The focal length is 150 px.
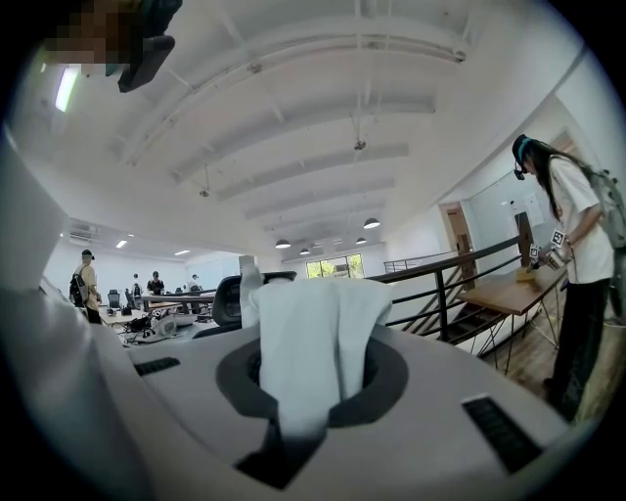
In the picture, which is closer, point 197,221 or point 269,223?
point 197,221

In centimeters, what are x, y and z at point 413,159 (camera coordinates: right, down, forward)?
(263.5, -229.3, 316.3)

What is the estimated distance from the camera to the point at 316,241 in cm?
785.2

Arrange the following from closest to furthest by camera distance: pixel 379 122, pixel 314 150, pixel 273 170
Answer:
pixel 379 122 → pixel 314 150 → pixel 273 170

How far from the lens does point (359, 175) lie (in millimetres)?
4259

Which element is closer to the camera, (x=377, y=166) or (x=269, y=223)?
(x=377, y=166)

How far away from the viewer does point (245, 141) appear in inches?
98.23

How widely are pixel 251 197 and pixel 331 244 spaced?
450.4 centimetres

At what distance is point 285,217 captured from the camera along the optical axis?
5.988m

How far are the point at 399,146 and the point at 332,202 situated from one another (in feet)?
9.549

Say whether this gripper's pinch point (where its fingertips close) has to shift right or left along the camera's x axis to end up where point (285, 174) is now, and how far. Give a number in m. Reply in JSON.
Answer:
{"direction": "left", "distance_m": 0.819}

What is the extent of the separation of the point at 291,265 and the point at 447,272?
687.6 centimetres

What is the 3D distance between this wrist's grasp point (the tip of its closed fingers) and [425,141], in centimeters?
417.9

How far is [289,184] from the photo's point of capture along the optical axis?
4.401 meters

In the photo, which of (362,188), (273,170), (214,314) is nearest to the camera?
(214,314)

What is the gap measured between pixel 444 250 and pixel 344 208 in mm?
3835

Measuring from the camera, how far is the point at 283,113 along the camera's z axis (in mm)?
2114

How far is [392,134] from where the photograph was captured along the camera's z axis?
274.4 centimetres

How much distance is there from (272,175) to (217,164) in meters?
1.516

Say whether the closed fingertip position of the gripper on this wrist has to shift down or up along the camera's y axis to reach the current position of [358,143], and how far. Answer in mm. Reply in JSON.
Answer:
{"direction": "up", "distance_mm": 1763}

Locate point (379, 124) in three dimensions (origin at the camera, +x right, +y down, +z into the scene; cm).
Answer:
(139.8, -261.8, 249.7)

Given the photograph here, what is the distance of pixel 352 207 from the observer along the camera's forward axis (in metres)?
5.820

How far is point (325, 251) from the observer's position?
7656 mm

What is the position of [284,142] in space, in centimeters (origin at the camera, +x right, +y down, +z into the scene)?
(-67.0, -231.7, 286.7)

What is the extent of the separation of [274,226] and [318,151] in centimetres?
398.3

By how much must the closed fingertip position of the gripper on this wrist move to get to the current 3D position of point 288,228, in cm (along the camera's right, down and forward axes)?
(-119.8, -86.8, 660.6)

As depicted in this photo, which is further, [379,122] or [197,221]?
[197,221]
